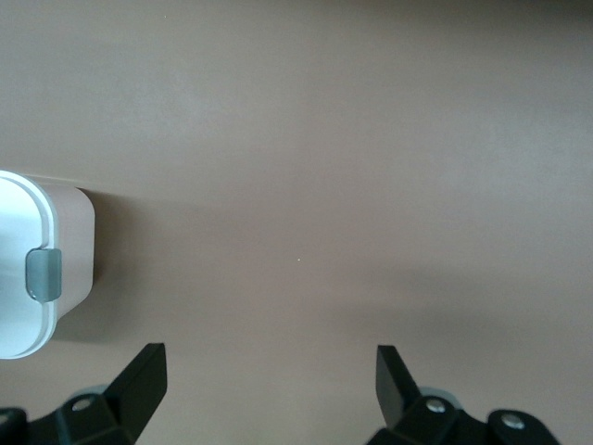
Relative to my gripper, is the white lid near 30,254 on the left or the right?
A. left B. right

A. left

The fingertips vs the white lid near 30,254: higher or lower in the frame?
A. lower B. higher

A. lower

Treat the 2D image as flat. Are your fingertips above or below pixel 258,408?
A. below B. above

B. above

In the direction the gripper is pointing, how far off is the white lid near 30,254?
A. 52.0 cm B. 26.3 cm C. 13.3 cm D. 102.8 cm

B. 26.3 cm

